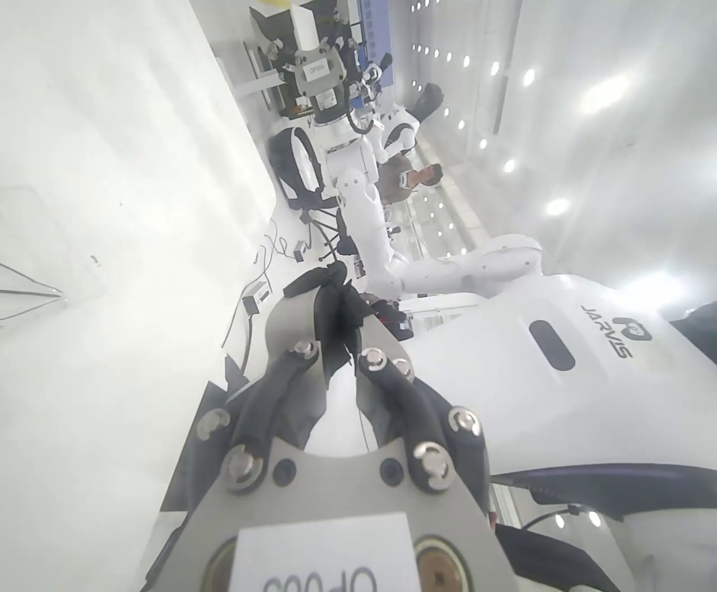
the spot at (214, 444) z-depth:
0.07 m.
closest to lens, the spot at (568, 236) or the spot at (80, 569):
The spot at (80, 569).
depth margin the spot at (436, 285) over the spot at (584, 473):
0.29 m.
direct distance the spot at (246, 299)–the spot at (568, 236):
5.34 m.
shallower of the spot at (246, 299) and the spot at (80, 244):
The spot at (80, 244).
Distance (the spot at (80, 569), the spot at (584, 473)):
0.49 m.
